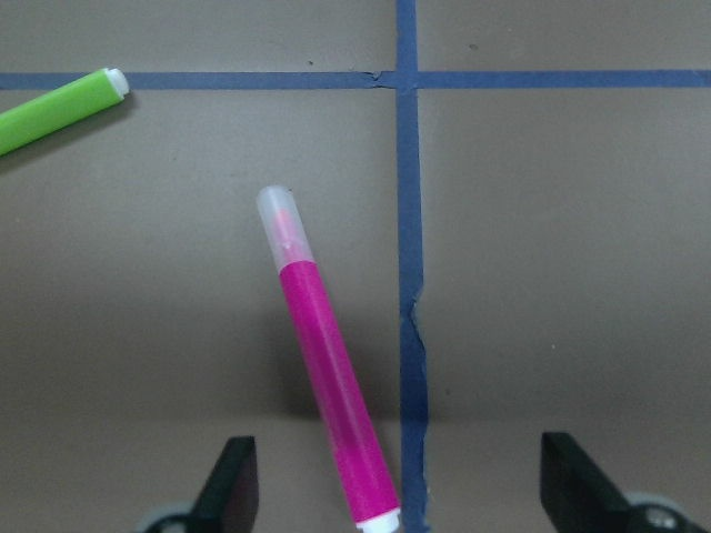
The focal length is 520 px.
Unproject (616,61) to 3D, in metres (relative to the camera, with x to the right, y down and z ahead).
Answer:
(0.122, -0.097, 0.244)

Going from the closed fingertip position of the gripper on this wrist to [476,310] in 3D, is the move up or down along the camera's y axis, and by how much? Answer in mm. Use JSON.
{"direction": "up", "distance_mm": 41}

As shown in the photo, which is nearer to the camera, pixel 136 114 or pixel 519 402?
pixel 519 402

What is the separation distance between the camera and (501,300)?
202mm

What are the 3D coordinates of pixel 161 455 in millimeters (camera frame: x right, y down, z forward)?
(-70, 68, 185)

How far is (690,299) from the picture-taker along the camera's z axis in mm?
200

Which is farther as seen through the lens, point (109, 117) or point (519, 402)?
point (109, 117)

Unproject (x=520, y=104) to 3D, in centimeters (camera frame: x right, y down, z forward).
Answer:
(7.4, -7.4, 23.7)

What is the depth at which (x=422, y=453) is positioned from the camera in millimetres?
182

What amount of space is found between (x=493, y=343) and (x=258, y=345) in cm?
9.0

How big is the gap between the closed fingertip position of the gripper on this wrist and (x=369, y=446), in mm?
13

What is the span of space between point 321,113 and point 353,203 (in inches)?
1.94

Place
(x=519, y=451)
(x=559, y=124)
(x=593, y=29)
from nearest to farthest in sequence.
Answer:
(x=519, y=451) < (x=559, y=124) < (x=593, y=29)

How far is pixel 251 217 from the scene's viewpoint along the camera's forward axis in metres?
0.22

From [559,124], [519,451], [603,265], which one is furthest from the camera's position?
[559,124]

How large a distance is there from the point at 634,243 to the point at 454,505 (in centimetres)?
12.5

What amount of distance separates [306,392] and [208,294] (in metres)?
0.06

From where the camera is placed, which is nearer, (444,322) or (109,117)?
(444,322)

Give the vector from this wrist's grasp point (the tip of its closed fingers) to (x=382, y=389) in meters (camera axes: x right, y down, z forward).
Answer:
(-0.003, -0.012, 0.032)

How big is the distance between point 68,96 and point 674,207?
0.27 metres

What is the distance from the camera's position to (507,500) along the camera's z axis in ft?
0.58

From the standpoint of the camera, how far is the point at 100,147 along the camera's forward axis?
235mm

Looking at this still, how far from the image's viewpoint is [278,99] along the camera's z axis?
0.793ft

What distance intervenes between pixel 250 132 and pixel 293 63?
4.3cm

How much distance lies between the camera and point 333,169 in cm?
22.7

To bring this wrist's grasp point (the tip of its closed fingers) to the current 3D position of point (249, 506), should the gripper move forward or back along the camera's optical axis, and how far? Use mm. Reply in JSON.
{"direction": "back", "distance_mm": 21}

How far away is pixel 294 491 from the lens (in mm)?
180
